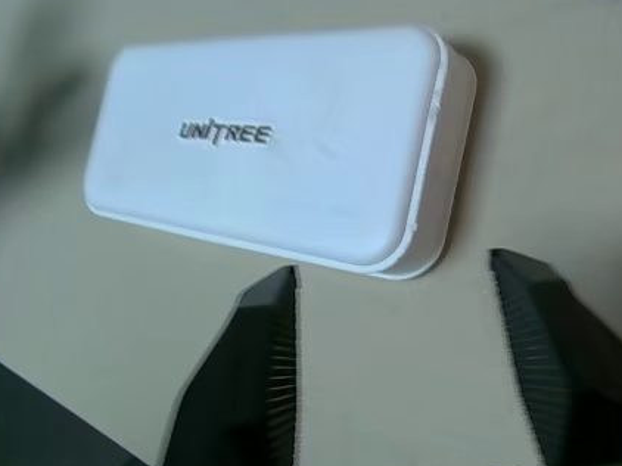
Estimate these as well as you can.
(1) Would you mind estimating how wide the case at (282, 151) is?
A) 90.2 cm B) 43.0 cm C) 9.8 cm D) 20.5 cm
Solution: C
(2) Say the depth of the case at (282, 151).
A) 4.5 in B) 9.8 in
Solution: B
